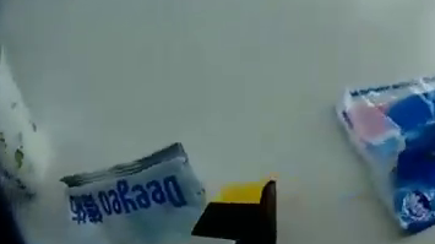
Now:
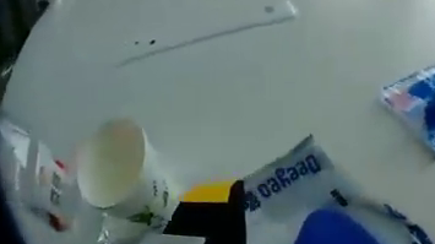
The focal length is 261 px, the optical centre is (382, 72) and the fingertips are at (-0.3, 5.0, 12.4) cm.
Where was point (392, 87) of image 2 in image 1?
[365, 95]
